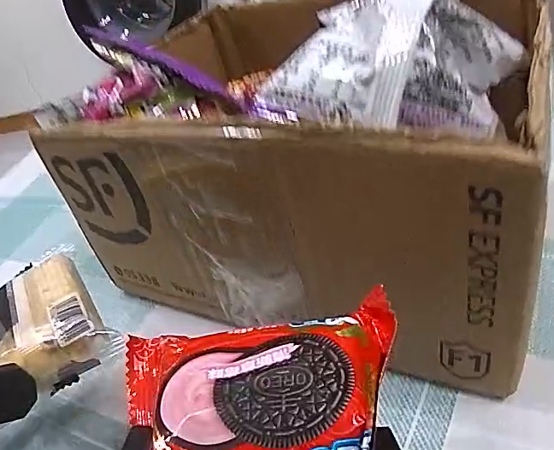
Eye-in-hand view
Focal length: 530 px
Input: Which is further off, the red Oreo pack at <262, 417> or the spot at pixel <295, 17>? Don't guess: give "null" if it isn't shown.
Output: the spot at pixel <295, 17>
Input: Would you say the spot at pixel <204, 122> sits under 0.13 metres away from the camera? Answer yes or no.
Output: no
Input: i need the depth for the spot at pixel <496, 216>
(Unit: m)
Output: approx. 0.136 metres
